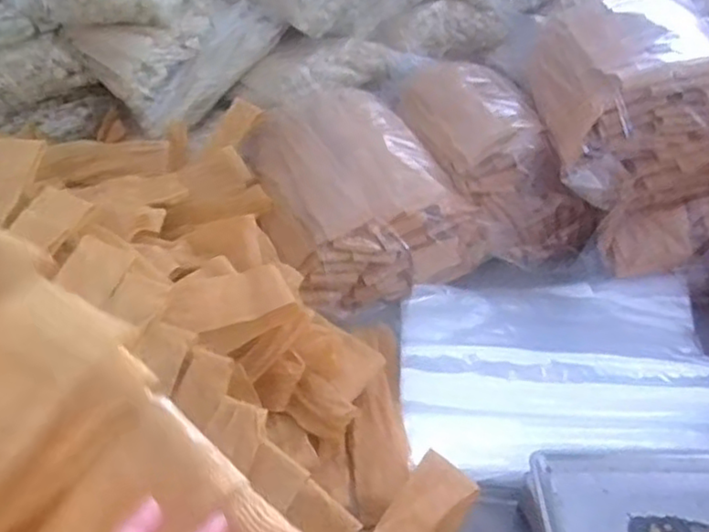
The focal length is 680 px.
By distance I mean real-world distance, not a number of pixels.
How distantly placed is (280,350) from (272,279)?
0.098 m

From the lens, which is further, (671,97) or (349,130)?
(349,130)

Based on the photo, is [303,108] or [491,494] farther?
[303,108]

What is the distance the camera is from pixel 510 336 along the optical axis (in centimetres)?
111.3

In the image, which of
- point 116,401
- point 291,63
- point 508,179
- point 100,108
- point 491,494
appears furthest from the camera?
point 100,108

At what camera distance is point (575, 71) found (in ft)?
3.386

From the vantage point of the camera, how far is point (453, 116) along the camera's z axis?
1.236 m

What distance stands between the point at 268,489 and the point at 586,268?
674 mm

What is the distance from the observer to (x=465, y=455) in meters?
0.915

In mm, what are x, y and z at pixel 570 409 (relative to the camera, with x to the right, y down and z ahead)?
(306, 204, 960)

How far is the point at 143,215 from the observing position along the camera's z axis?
1084 millimetres

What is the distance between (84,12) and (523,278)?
101.8 cm

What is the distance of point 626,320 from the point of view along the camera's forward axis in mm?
1112

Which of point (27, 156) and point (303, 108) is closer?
point (27, 156)

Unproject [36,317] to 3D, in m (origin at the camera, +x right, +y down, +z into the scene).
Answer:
(-0.216, 0.035, 0.456)

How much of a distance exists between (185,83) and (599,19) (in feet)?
2.671

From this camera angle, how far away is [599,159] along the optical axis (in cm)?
101.3

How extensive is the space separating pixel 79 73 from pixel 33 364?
4.010 feet

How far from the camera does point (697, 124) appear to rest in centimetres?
97.9

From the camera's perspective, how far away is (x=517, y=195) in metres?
1.127

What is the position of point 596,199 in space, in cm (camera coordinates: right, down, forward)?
(38.0, -10.4, 106.6)

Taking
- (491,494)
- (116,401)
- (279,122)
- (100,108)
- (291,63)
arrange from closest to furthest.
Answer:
(116,401), (491,494), (279,122), (291,63), (100,108)

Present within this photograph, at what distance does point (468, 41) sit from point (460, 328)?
0.708 meters
